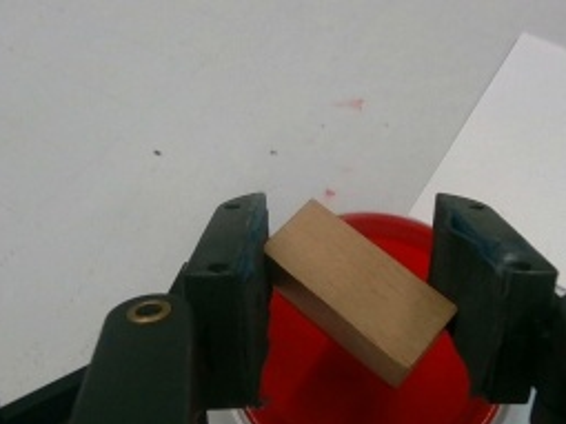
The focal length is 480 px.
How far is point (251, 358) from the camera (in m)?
0.078
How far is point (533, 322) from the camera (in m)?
0.076
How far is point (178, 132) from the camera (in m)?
0.184
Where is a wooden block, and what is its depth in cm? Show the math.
Pixel: (356, 294)
Edge pixels: (278, 232), (425, 347)
Apparent span = sqrt((425 - 278)^2 + (347 - 232)^2) = 187 px
True span: about 3.4 cm
Depth = focal length * true span / apparent span = 480 * 3.4 / 187 = 8.7 cm
